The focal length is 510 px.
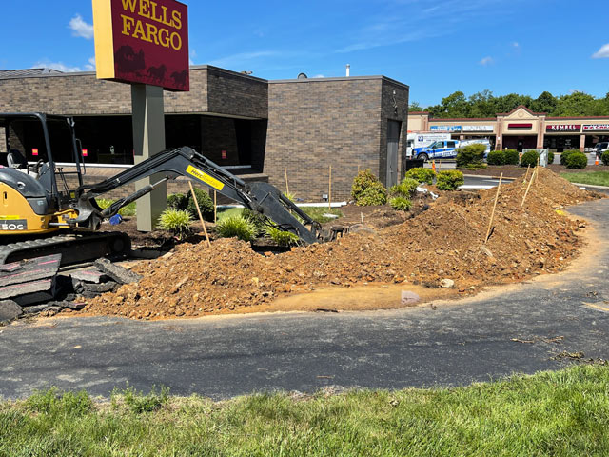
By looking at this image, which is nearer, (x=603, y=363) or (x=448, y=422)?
(x=448, y=422)

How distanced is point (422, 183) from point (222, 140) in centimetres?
1126

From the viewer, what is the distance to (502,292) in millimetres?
9938

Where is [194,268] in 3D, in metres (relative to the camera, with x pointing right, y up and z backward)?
(-2.07, -0.74, -9.62)

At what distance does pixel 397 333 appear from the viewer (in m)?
7.43

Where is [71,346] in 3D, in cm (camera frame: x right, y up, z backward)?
(-315, -159, -693)

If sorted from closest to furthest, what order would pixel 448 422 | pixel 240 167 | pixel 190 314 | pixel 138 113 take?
pixel 448 422 < pixel 190 314 < pixel 138 113 < pixel 240 167

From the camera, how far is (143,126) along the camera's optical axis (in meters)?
15.1

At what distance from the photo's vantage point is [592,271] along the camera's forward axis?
37.9ft

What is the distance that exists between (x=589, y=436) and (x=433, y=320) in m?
3.73

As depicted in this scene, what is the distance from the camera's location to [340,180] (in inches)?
908

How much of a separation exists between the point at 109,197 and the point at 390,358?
676 inches

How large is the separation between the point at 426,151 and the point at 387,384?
51.1m

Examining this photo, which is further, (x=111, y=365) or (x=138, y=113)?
(x=138, y=113)

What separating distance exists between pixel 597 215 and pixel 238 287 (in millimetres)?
16321

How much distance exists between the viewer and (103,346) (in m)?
6.93

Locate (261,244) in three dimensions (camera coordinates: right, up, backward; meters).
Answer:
(-1.18, -0.43, -13.95)

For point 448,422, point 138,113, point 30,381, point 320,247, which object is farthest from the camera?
point 138,113

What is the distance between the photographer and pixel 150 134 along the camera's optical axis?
1520 cm

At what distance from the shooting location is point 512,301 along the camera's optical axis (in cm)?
929

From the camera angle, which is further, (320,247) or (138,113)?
(138,113)

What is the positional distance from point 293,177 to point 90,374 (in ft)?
59.7

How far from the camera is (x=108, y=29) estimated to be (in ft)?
43.3
